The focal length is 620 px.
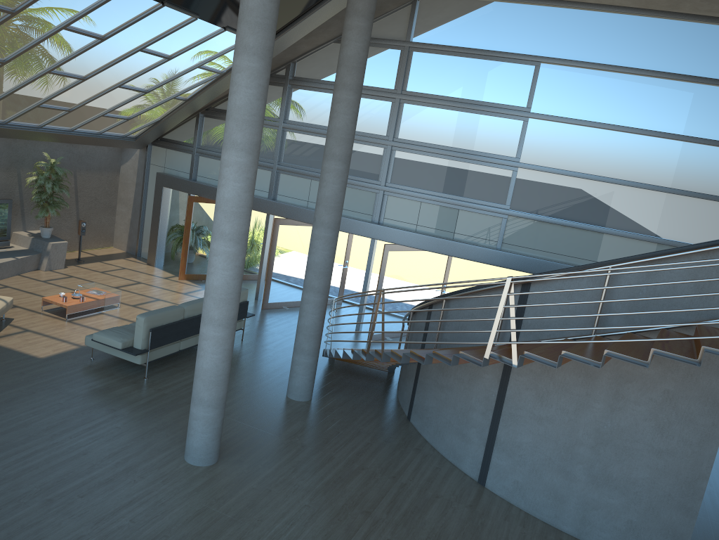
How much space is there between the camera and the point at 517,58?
11103 millimetres

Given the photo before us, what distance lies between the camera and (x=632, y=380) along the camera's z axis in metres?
6.31

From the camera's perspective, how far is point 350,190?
12.6 meters

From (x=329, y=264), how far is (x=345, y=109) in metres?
2.09

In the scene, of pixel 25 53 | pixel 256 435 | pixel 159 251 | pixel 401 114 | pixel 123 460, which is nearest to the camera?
pixel 123 460

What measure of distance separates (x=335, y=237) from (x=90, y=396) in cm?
382

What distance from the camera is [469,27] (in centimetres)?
1138

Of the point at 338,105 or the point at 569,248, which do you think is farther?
the point at 569,248

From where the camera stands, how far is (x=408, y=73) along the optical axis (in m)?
11.9

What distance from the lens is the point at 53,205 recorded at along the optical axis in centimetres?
1450

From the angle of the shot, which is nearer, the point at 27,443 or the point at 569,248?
the point at 27,443

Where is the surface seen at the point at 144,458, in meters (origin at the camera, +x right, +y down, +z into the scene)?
(-2.36, 2.07, 6.86)

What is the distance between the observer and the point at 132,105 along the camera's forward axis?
1267 centimetres

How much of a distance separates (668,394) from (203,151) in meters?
11.3

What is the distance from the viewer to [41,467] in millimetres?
6368

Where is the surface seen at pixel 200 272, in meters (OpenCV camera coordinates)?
(-3.76, 0.06, 14.73)

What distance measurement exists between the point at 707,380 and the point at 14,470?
688cm

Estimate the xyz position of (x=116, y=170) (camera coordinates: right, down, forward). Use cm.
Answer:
(-626, -256, 1607)

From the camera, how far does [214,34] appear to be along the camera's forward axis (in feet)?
34.4

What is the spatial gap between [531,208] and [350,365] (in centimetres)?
438

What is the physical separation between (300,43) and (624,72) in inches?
234

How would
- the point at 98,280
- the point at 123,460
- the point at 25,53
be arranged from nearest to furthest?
the point at 123,460
the point at 25,53
the point at 98,280
